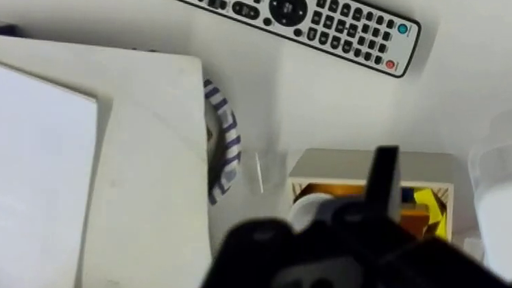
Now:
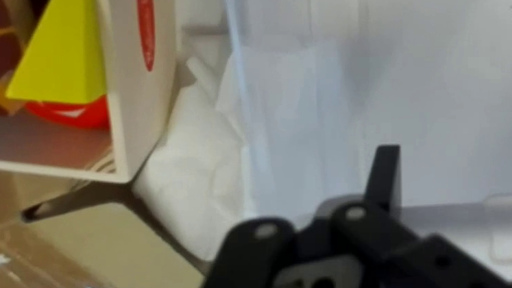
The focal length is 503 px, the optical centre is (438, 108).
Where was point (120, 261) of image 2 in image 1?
out of view
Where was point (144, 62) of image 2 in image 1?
hidden
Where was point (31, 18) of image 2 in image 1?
hidden
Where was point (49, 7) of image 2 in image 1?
hidden
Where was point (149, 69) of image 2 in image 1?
hidden
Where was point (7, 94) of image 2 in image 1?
hidden
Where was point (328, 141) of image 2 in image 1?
out of view
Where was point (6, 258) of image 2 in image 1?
out of view
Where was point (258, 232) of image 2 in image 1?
on the gripper
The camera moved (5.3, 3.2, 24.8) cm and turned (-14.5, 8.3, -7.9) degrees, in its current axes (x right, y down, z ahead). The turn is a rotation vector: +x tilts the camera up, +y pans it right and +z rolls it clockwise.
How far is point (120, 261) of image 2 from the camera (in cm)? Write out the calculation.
In image 1: out of view, so can't triangulate
Depth by eye ≈ 24.8 cm
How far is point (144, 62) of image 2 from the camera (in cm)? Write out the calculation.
In image 1: hidden, so can't triangulate
Depth by eye ≈ 20.7 cm
